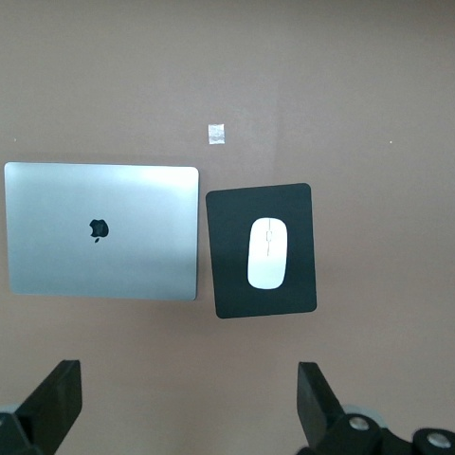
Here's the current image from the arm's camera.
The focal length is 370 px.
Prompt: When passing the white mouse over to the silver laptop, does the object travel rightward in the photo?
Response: no

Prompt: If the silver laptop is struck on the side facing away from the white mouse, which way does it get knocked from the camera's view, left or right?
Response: right

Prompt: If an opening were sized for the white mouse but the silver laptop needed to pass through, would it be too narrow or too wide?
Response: too narrow

